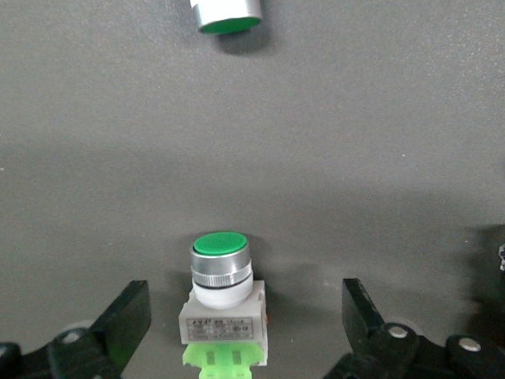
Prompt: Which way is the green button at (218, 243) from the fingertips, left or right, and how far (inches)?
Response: left: 0.5

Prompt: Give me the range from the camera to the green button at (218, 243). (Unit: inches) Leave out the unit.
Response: 6.0

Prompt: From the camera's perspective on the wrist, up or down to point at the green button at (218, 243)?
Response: up

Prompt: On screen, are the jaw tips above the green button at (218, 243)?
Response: no

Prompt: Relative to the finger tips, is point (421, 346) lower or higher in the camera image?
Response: lower

